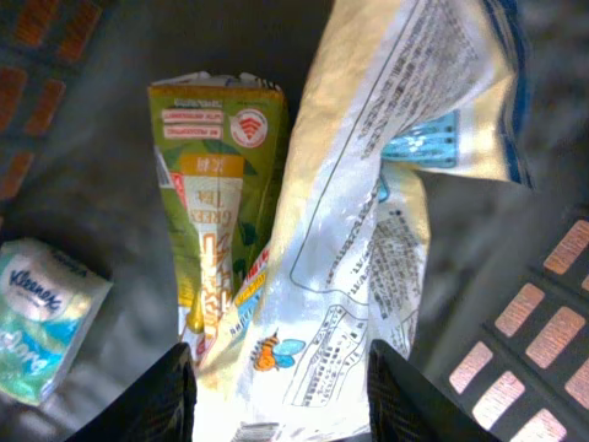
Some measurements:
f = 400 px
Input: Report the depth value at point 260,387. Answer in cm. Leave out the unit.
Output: 12.9
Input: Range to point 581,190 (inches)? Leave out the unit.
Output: 7.5
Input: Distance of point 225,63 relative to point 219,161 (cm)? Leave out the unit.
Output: 6.2
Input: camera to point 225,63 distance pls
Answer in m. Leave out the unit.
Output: 0.187
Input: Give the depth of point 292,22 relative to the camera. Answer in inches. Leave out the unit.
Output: 7.2
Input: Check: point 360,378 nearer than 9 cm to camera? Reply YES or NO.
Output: NO
